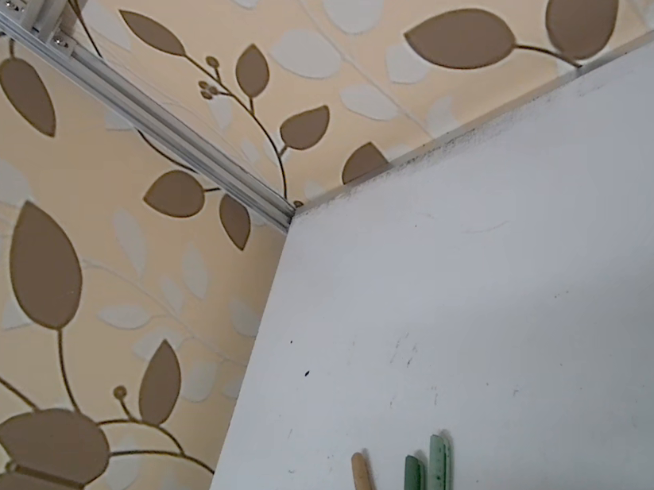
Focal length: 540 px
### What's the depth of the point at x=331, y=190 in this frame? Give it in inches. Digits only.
32.9

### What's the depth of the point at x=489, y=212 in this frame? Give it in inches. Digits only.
21.4

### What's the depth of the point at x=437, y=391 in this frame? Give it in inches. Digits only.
18.7

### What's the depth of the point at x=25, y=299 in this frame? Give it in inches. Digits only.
26.2

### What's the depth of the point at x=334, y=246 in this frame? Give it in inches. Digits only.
29.2

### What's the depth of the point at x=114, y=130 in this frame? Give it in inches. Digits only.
31.4

